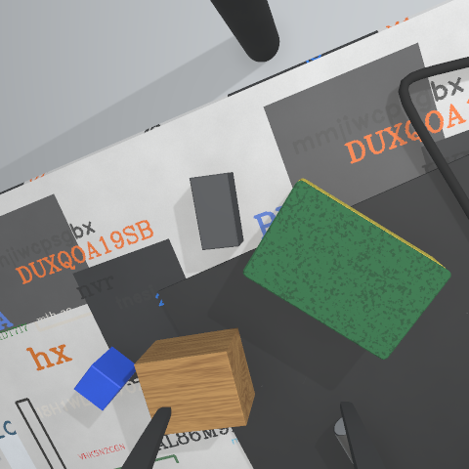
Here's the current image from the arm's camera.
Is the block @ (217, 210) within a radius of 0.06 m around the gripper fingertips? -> no
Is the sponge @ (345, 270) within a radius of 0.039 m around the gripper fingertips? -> no
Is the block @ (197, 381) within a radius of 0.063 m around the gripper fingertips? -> no
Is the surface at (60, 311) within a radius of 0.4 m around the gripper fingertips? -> yes
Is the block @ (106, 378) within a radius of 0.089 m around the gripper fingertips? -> no
